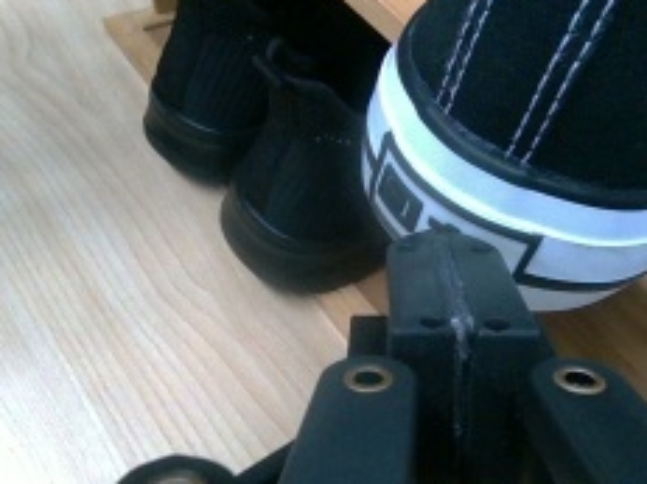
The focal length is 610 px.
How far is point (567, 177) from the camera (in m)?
0.134
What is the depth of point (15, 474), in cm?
26.6
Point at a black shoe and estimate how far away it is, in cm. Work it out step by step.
Location: (301, 230)
Edges: (305, 60), (305, 292)
Apparent size = 292 − 60 = 232 px
Physical size ≈ 11.6 cm
Depth = focal length × physical size ÷ apparent size = 610 × 11.6 ÷ 232 = 30.5 cm
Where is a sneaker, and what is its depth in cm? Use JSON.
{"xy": [267, 1], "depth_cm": 30.5}
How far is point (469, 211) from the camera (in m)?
0.141
